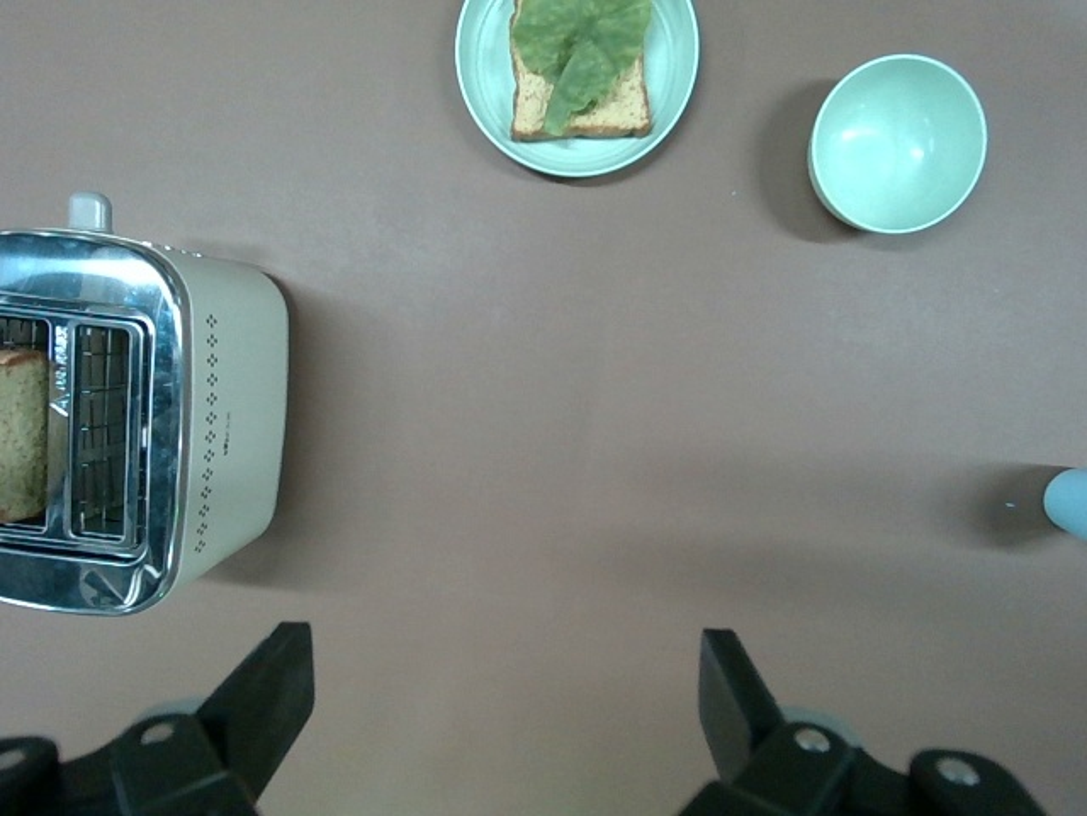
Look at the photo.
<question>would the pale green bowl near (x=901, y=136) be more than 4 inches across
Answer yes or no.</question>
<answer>Yes</answer>
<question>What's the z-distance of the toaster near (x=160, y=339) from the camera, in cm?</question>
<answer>Around 41.2 centimeters</answer>
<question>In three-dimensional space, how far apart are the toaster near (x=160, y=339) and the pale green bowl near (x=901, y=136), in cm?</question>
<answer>Around 58.6 centimeters</answer>
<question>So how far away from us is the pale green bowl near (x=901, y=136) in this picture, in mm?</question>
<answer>Around 546 millimeters</answer>
